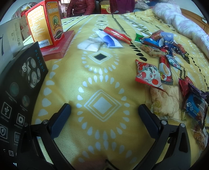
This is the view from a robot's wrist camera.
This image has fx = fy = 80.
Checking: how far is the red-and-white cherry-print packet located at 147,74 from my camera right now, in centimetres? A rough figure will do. 10
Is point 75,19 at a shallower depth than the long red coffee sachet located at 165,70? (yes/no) no
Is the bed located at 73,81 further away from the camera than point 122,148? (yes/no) yes
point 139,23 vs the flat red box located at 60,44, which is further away point 139,23
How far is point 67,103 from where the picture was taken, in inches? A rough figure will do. 4
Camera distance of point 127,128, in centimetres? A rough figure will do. 7
